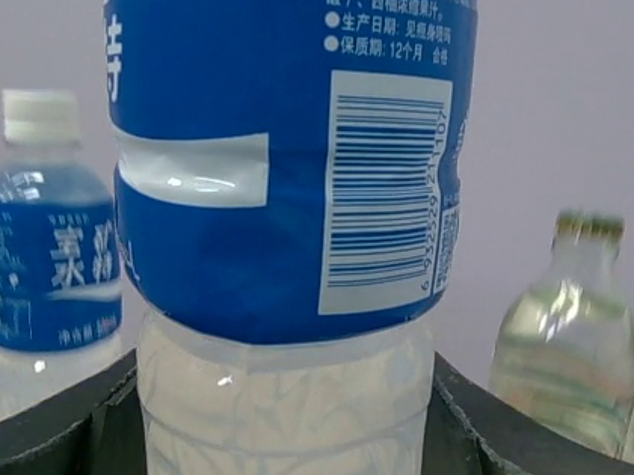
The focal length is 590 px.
If you measured straight from the surface at x=379, y=127 to the surface at x=533, y=356 with a ruler, what would you get?
a: 11.2 centimetres b: 20.9 centimetres
=> b
Quick sanity check: the surface at x=379, y=127 more than 5 centimetres out from the camera?
a: Yes b: No
=> a
farther from camera: the surface at x=604, y=346 or the surface at x=278, y=350?
a: the surface at x=278, y=350 b: the surface at x=604, y=346
=> b
Can you tell how far the surface at x=135, y=422 is from the camera?
a: 5.4 centimetres b: 19.2 centimetres c: 10.2 centimetres
=> c
The surface at x=302, y=419 is how far from the camera?
a: 8.8 centimetres b: 4.7 centimetres
=> a
Find the distance between the surface at x=533, y=356 and the camera.
a: 13.8 centimetres b: 25.7 centimetres c: 4.0 centimetres d: 7.4 centimetres
=> b
Compute the depth of the surface at x=212, y=263 in camera coordinates.
a: 4.5 centimetres b: 8.2 centimetres
=> b
How far apart, point to point, are the surface at x=212, y=263 and the surface at x=604, y=346?
a: 47.0 centimetres b: 22.3 centimetres
=> b
